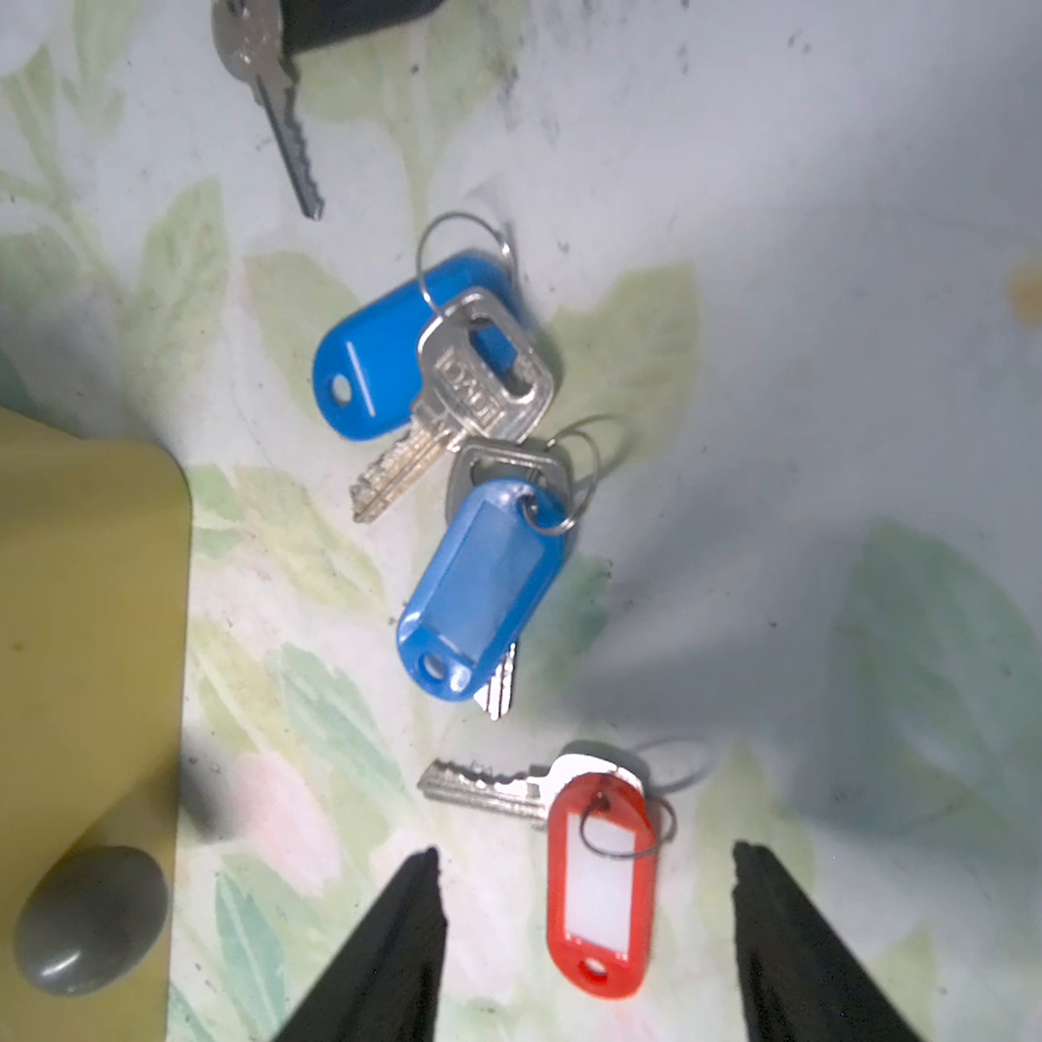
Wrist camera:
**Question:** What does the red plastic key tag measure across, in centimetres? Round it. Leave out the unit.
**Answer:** 2

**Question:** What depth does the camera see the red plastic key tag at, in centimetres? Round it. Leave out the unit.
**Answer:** 12

